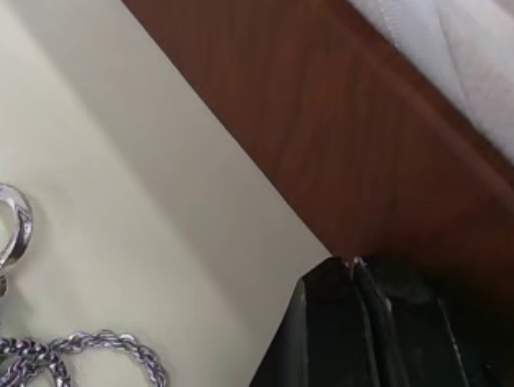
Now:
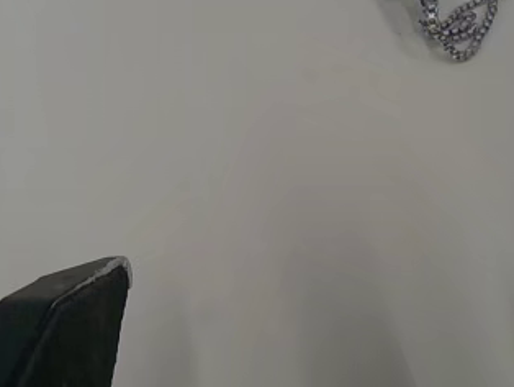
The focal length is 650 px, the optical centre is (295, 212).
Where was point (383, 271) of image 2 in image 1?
out of view
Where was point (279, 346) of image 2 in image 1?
out of view
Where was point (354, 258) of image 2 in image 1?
out of view
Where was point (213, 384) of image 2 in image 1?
out of view
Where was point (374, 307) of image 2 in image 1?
out of view
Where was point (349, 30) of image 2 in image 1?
out of view
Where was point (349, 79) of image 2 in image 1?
out of view
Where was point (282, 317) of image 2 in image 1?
out of view
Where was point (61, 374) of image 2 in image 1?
on the gripper
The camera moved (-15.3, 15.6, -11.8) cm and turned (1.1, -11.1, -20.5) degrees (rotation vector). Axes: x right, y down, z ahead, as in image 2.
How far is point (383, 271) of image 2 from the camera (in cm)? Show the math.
Same point in image 1: out of view, so can't triangulate
Depth ≈ 15.3 cm
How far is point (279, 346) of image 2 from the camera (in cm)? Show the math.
Same point in image 1: out of view, so can't triangulate
Depth ≈ 14.4 cm
